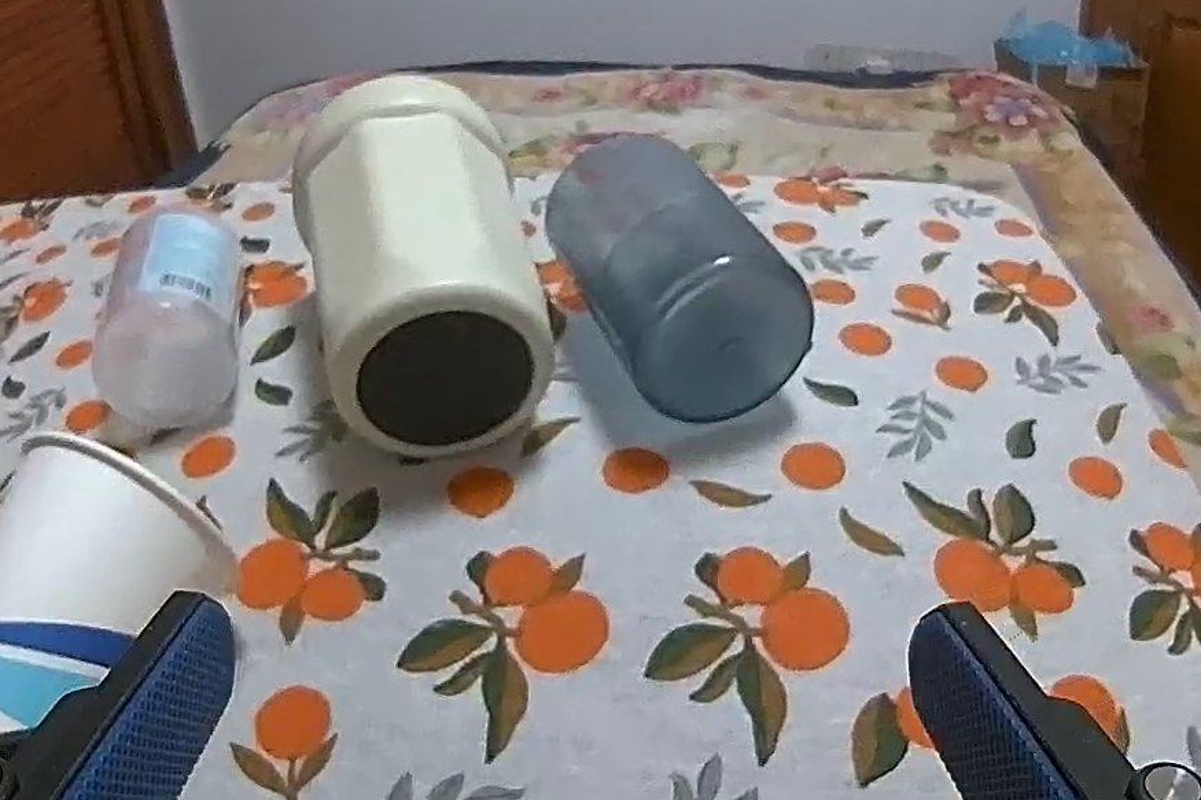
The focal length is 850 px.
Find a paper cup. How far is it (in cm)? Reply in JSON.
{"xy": [87, 545], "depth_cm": 16.8}
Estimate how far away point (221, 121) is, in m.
2.335
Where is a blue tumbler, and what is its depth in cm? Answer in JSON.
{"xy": [704, 310], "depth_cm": 25.0}
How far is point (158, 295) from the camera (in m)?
0.268
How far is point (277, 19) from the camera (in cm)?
213.3
